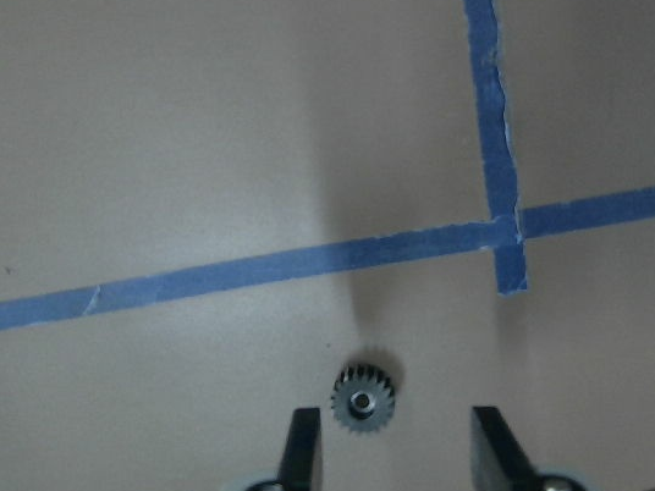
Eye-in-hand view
Input: Tell me the distance from the viewpoint to pixel [279, 453]. Use cm.
Output: 20.9 centimetres
Input: Where along the depth axis is pixel [308, 302], counting from the camera? Use cm.
Output: 19.1 centimetres
Input: Estimate how far from the lens pixel [264, 318] is. Use cm.
Output: 19.4 centimetres
Input: How far apart, point to point, are pixel [308, 302] and pixel [400, 316]? Use cm.
Output: 3.1 centimetres
